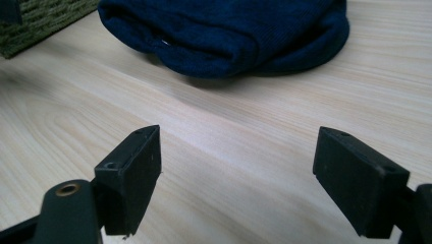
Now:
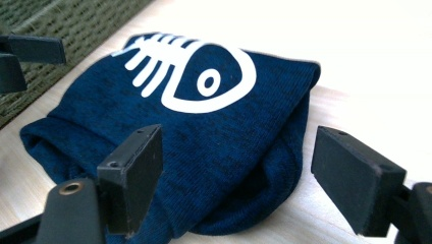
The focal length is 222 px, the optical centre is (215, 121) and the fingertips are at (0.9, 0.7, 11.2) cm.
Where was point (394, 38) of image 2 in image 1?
out of view
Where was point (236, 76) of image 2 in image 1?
out of view
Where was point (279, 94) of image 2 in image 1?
out of view
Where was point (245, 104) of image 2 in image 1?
out of view
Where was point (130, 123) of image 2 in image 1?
[200, 4]
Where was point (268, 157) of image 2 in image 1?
[324, 18]
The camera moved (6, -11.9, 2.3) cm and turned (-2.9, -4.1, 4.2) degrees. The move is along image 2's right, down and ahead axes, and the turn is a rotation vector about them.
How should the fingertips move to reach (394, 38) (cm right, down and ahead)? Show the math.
Match in image 1: out of view, so can't triangulate
Depth ≈ 20.1 cm
Right of the camera ≈ 16.4 cm
Down from the camera ≈ -7.7 cm
Offset = (right, down, depth) - fingertips = (16.4, -7.7, 20.1) - (0.9, 0.7, 11.2) = (15.5, -8.4, 8.9) cm
Between the fingers? no
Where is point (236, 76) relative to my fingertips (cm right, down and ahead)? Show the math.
Match in image 1: out of view, so can't triangulate
Depth ≈ 15.7 cm
Right of the camera = (x - centre x) · depth / focal length = (236 - 215) · 15.7 / 222 = 1.5 cm
Down from the camera = (y - centre y) · depth / focal length = (76 - 121) · 15.7 / 222 = -3.2 cm
Offset = (right, down, depth) - fingertips = (1.5, -3.2, 15.7) - (0.9, 0.7, 11.2) = (0.6, -3.9, 4.5) cm
Between the fingers? no
